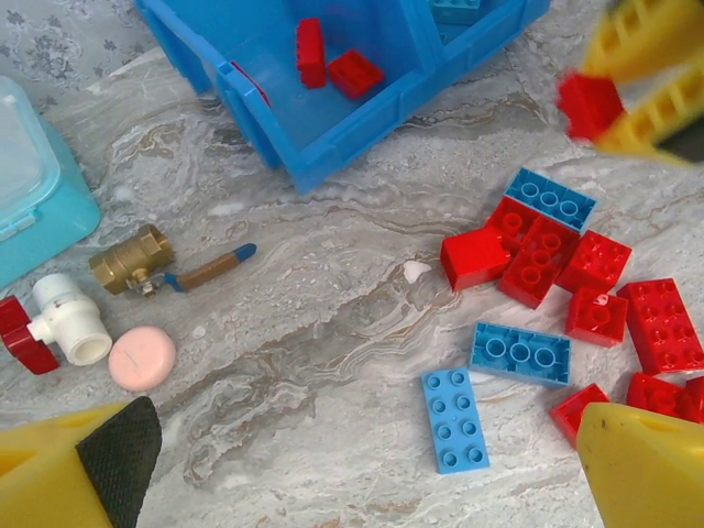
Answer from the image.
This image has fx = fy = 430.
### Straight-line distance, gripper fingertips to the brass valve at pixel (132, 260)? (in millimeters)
Close to 312 mm.

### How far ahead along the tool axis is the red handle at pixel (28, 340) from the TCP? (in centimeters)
19.0 cm along the approach axis.

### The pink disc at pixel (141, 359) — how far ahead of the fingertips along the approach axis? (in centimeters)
About 18.9 cm.

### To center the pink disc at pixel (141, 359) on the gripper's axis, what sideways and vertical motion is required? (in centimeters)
To center the pink disc at pixel (141, 359) on the tool axis, the gripper moves 16.5 cm left and 13.1 cm down.

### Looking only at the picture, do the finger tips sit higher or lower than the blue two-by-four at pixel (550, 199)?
The finger tips are lower in the picture.

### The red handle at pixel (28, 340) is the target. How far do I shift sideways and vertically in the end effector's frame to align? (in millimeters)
The sideways and vertical offset from the gripper's axis to the red handle at pixel (28, 340) is 248 mm left and 115 mm down.

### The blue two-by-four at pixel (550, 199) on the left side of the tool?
No

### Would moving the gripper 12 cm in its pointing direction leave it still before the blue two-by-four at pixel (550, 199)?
Yes

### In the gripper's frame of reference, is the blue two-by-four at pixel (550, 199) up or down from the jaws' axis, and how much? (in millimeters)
You'd move 28 mm down.

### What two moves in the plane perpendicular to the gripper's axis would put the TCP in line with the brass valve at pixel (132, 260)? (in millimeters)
The gripper should go 184 mm left and 73 mm down.

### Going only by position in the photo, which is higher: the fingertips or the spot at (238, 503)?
The fingertips are higher in the photo.

